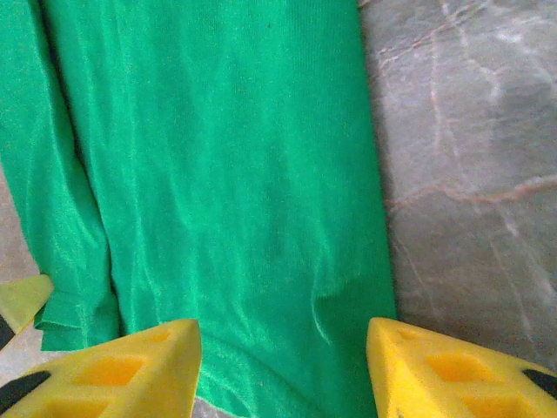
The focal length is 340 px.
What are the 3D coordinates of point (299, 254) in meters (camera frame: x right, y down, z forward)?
(0.006, 0.016, 0.111)

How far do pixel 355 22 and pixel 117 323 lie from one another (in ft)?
0.655

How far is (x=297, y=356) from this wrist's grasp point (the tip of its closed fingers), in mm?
31

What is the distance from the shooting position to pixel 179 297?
0.154 m

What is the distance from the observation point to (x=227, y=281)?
13.2 cm

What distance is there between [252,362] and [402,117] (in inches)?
4.06

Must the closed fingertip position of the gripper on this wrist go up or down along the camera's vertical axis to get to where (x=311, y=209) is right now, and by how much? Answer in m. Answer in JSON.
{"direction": "up", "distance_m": 0.034}

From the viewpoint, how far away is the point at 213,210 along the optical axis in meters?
0.131

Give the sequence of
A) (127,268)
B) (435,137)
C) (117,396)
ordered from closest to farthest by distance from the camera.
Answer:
(117,396), (435,137), (127,268)

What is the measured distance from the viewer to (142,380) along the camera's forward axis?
0.061m

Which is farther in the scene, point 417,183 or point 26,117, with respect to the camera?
point 26,117

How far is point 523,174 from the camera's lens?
0.073 metres

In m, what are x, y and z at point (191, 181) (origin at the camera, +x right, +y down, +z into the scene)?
(-0.036, -0.010, 0.136)

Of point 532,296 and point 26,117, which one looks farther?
point 26,117

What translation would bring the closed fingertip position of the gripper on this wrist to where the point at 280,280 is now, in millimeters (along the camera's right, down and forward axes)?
(-1, -9, 24)

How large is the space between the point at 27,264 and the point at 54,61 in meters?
0.179

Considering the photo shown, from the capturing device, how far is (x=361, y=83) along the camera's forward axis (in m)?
0.089

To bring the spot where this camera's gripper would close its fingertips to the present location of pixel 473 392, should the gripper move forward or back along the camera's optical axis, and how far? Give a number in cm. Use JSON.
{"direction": "back", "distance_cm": 3.6}

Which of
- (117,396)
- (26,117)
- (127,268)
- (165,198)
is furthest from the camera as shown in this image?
(26,117)

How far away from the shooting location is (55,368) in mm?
65

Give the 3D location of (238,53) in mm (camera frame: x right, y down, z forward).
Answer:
(-14, -50, 110)

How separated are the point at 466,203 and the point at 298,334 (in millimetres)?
69

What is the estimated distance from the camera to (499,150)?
74 millimetres

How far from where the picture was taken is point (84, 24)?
164 millimetres

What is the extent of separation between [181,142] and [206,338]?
83 millimetres

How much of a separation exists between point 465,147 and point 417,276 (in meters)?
0.035

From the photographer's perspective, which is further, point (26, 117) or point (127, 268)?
point (26, 117)
